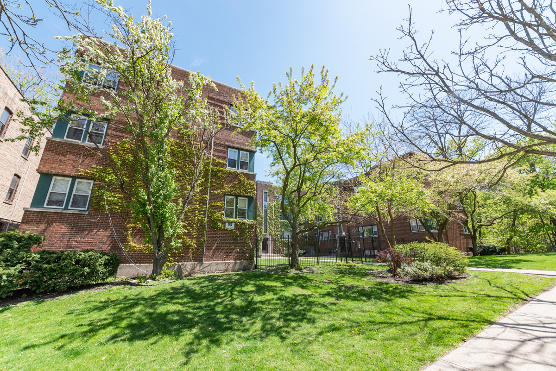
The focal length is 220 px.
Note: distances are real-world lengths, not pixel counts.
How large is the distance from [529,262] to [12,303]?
22339 mm

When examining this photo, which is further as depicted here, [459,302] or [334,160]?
[334,160]

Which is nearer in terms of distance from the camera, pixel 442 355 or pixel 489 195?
pixel 442 355

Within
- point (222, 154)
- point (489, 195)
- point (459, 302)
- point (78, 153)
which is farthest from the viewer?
point (489, 195)

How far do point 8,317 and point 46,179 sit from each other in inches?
283

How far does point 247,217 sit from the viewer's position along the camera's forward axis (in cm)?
1397

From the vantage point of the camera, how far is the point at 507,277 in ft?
27.6

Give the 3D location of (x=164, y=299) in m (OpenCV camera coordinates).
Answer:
(-3.36, 3.38, 6.43)

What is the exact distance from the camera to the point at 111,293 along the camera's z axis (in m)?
7.06

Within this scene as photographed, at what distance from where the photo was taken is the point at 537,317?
4562 millimetres

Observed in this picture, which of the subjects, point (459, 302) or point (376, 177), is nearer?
point (459, 302)

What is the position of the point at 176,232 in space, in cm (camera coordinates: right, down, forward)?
(-454, 210, 977)

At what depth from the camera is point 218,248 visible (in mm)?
12586

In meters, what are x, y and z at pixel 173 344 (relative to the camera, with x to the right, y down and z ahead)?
(-1.89, 2.87, 3.93)

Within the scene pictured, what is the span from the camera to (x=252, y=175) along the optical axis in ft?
48.0

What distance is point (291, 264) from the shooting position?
12852mm

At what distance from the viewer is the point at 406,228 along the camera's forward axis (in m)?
24.7

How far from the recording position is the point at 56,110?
821 centimetres

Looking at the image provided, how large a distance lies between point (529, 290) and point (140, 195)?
13.8 m

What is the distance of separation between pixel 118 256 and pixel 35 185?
47.9 feet

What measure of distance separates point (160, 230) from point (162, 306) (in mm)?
4496

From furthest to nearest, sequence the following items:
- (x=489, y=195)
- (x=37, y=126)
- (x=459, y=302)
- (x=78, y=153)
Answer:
(x=489, y=195) → (x=78, y=153) → (x=37, y=126) → (x=459, y=302)

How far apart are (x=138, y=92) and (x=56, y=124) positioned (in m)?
5.09
